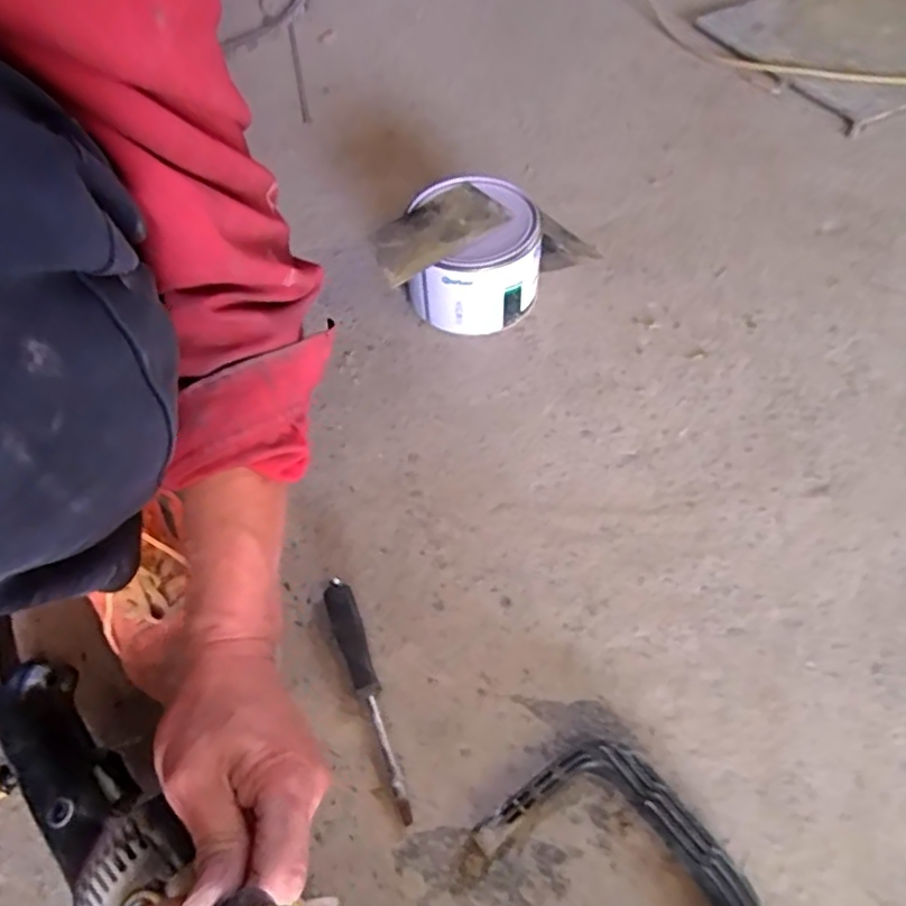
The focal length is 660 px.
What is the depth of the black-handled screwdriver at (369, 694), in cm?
46.6
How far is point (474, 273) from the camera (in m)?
0.606
